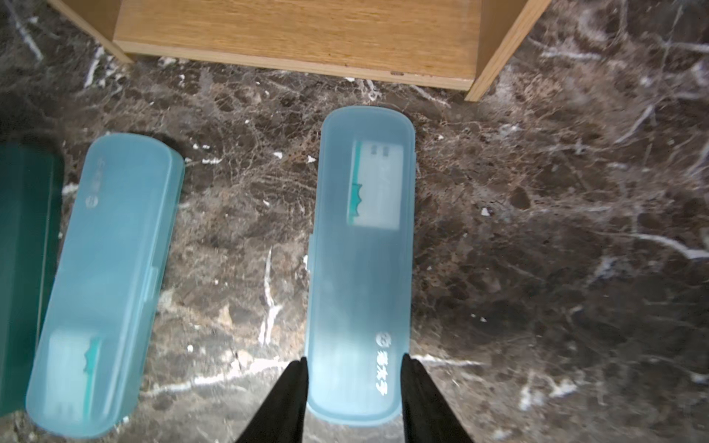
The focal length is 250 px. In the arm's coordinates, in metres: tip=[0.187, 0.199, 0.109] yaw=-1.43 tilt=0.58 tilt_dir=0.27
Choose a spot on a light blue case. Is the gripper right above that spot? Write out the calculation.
Light blue case: pixel (360, 246)
Going straight down, the gripper lands at: (362, 313)
Gap right in the image ≈ -0.001 m
Gap up in the image ≈ 0.046 m
Image right, in the arm's axes = (cos(yaw), sin(yaw)) = (cos(-1.43), sin(-1.43)) = (0.140, -0.990)
Image up, in the arm's axes = (-sin(yaw), cos(yaw)) = (0.990, 0.140)
Move = gap right × image right + gap up × image up = -0.001 × (0.140, -0.990) + 0.046 × (0.990, 0.140) = (0.045, 0.007) m
Goal = tip + move = (0.187, 0.199) + (0.045, 0.007) = (0.232, 0.206) m
Distance to move = √(0.045² + 0.007²) = 0.046 m
Lined up (within 0.02 m)? 0.046 ≥ 0.02, so no
